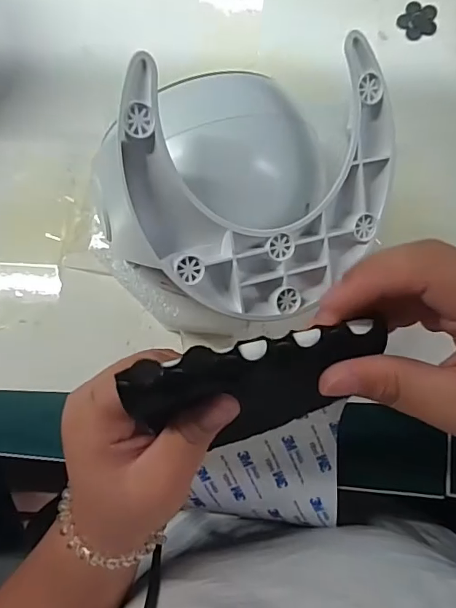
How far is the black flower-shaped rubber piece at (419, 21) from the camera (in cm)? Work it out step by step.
Endpoints: (395, 22), (436, 22)
Real size: about 2.8 cm
Size in the image = 436 - 395 = 41 px
Focal length: about 490 px
Distance from the camera = focal length * real size / size in the image = 490 * 2.8 / 41 = 33.5 cm
